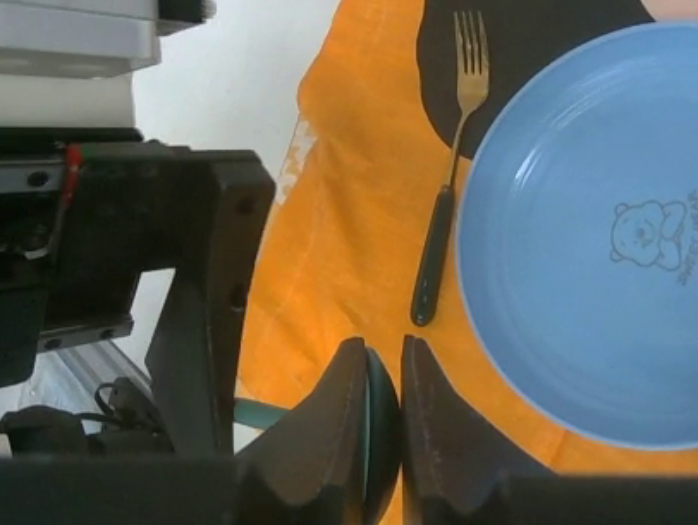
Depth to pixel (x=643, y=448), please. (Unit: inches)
~11.5 in.
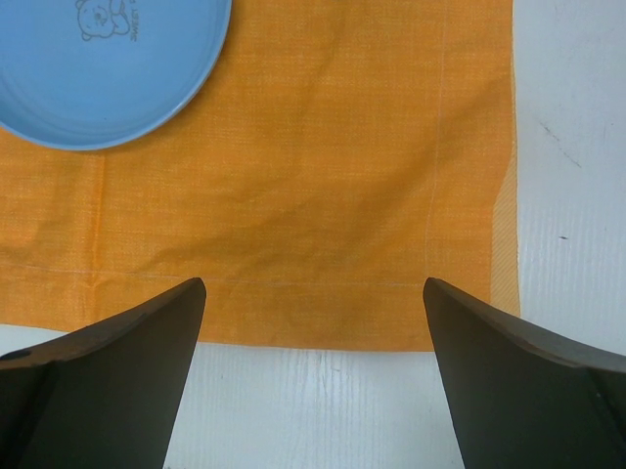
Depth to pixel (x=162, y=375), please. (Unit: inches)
~4.4 in.
